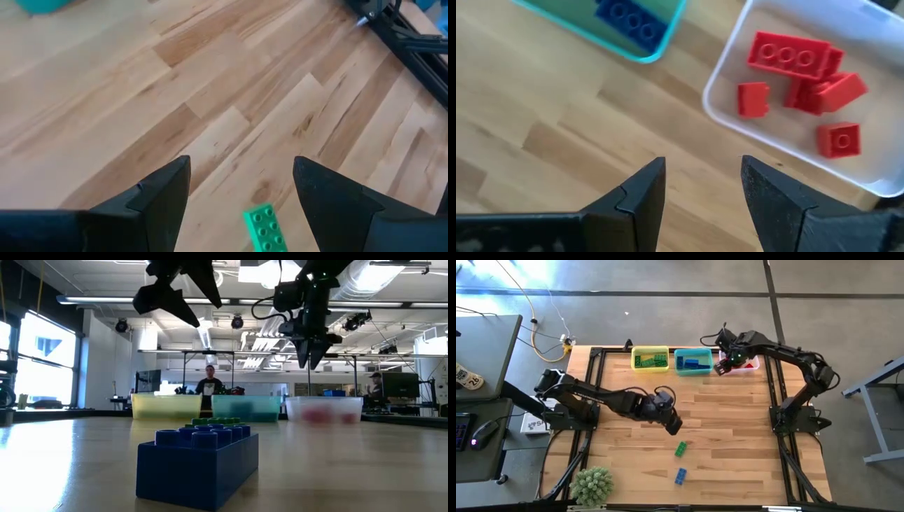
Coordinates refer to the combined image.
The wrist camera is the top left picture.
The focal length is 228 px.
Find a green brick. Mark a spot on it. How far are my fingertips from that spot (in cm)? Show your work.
Where the fingertips would meet: pixel (246, 167), depth: about 11.0 cm
Green brick: pixel (265, 228), depth: about 25.6 cm
Forward = object depth - fingertip depth = 25.6 - 11.0 = 14.6 cm
Right of the fingertips: about 3.5 cm
Down from the fingertips: about 9.4 cm
Straight-line distance = sqrt(forward^2 + right^2 + down^2) = sqrt(14.6^2 + 3.5^2 + 9.4^2) = 17.7 cm
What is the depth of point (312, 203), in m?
0.09
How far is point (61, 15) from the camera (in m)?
0.27
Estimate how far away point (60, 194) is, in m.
0.22
